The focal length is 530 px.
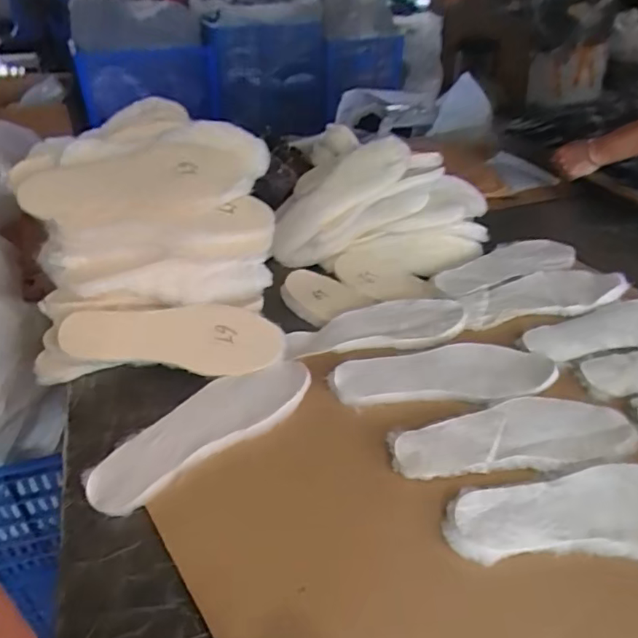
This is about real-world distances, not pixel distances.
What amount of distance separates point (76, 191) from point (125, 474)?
37.4 centimetres

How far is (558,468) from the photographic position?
1.887 ft

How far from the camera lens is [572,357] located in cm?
71.5

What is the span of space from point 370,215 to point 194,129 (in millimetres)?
318

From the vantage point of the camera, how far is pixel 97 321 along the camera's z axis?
0.691 meters

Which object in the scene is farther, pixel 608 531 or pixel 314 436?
pixel 314 436

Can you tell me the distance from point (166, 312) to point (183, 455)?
207 mm

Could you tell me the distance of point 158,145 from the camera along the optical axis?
0.731m

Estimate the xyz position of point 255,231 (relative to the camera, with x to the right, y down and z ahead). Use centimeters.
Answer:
(-8.7, -11.8, 72.4)

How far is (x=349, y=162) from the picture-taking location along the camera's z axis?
90.8cm

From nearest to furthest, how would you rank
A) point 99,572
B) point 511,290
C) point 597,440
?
point 99,572 < point 597,440 < point 511,290

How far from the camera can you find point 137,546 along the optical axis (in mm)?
524

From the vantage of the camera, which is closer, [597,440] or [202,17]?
[597,440]

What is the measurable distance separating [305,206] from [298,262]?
0.098 meters

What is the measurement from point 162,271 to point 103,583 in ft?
1.272

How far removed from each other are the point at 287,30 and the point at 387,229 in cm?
191.4

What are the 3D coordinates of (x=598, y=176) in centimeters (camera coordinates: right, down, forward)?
(59.3, -30.2, 112.9)

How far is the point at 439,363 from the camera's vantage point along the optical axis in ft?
2.293

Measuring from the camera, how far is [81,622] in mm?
464

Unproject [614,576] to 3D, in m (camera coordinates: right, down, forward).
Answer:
(0.270, 0.236, 0.487)

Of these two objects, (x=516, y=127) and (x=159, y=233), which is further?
(x=516, y=127)

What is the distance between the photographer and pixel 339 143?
3.233 ft

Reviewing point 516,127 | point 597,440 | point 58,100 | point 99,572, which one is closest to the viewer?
point 99,572
